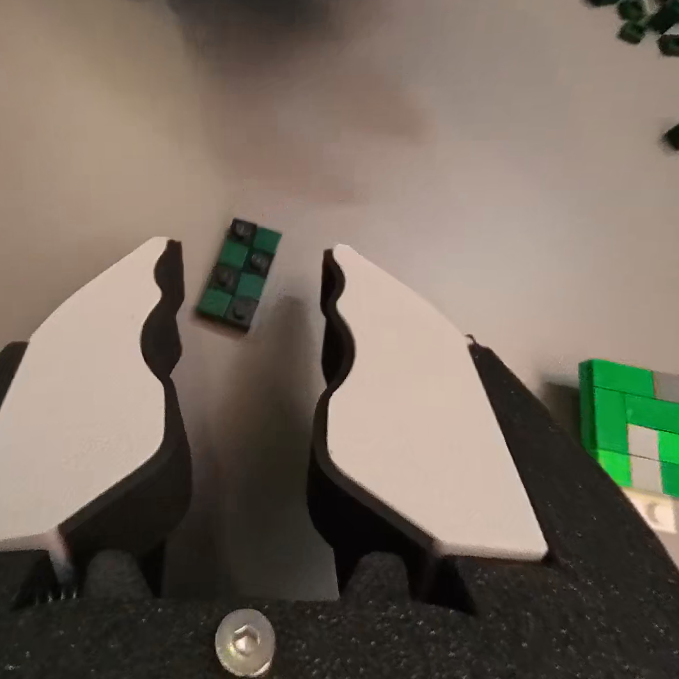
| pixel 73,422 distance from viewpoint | 0.072 m |
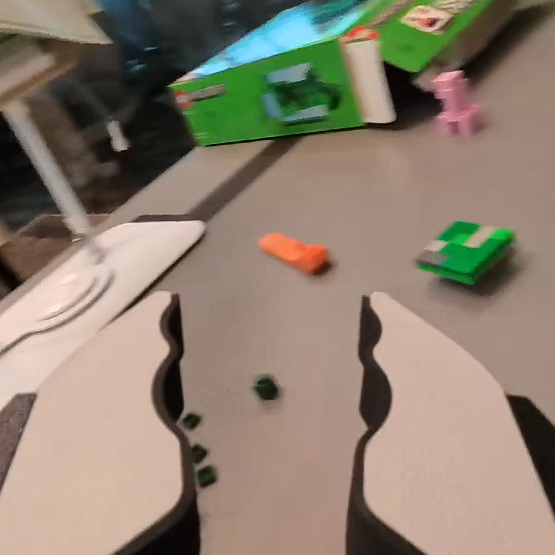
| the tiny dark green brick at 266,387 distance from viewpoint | 0.232 m |
